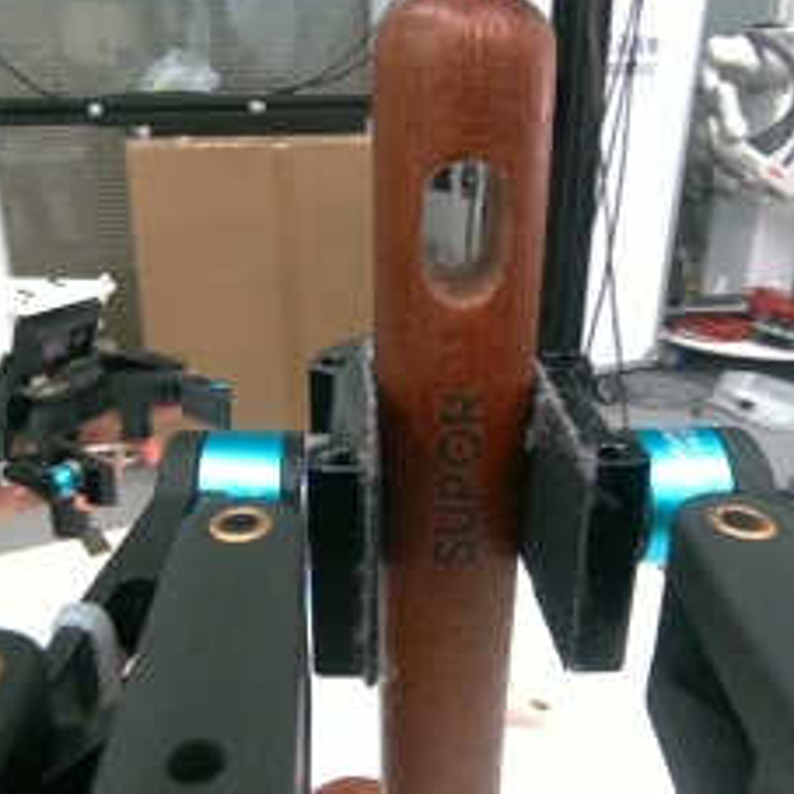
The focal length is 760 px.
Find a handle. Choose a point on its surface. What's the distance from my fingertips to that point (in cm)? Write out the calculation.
Where the fingertips would meet: at (425, 416), depth ≈ 11.2 cm
Handle: at (463, 54), depth ≈ 7.7 cm
Ahead = object depth - fingertip depth = 7.7 - 11.2 = -3.5 cm
Right of the fingertips ≈ 0.1 cm
Down from the fingertips ≈ -3.9 cm
Straight-line distance = sqrt(ahead^2 + right^2 + down^2) = sqrt((-3.5)^2 + 0.1^2 + (-3.9)^2) = 5.2 cm
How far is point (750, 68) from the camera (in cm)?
258.3
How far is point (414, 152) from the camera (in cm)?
8.1
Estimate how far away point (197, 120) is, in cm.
119.7
